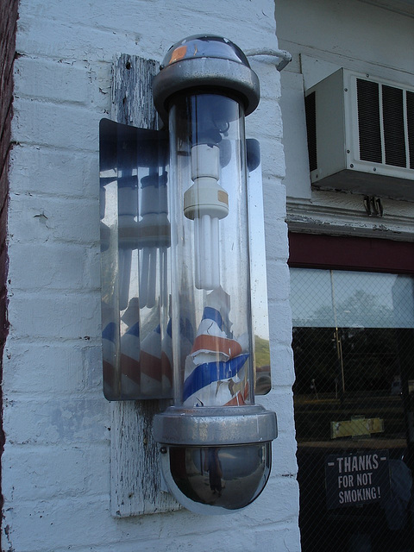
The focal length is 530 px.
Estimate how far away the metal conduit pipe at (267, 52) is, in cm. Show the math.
Opposite edges: (246, 50), (285, 67)
Actual span ~ 10.7 cm
Span in pixels = sqrt((285 - 246)**2 + (67 - 50)**2) = 43 px
Distance from the camera = focal length * actual span / span in pixels = 530 * 10.7 / 43 = 131.9 cm
